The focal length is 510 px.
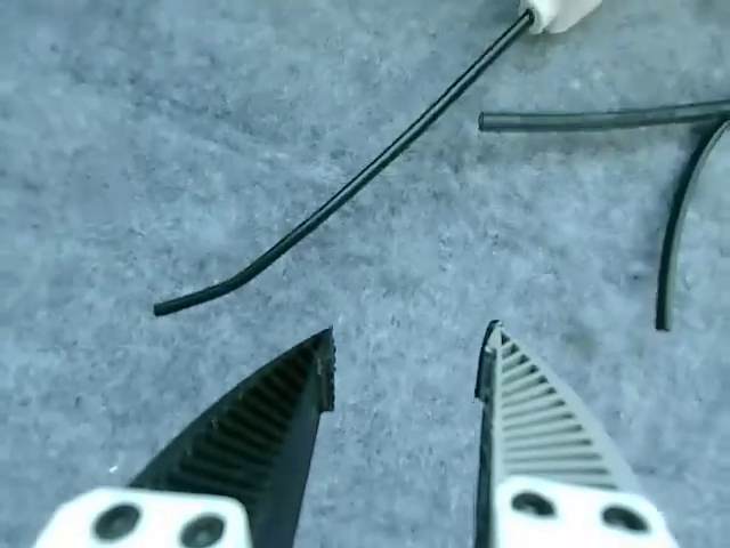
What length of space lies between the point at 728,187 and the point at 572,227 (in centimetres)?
4.9

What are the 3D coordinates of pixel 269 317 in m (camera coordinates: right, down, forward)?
(-0.028, 0.013, 0.152)

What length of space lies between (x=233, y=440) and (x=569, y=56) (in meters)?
0.145

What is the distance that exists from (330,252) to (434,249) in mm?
31

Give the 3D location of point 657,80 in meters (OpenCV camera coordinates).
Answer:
(0.089, -0.059, 0.158)

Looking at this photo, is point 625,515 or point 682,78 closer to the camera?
point 625,515

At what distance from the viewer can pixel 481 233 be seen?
0.154m

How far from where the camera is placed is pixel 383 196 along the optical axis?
15.5 centimetres

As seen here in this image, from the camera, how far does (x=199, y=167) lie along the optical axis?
0.509 ft

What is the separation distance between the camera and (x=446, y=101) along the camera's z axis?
15.3cm

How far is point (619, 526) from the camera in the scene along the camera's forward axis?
0.238ft

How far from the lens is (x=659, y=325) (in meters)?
0.152

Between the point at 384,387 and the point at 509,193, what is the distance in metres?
0.069

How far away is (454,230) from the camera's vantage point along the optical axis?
15.4 centimetres

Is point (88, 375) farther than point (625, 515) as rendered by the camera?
Yes

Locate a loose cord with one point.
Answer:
(341, 194)

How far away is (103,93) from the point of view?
157 mm
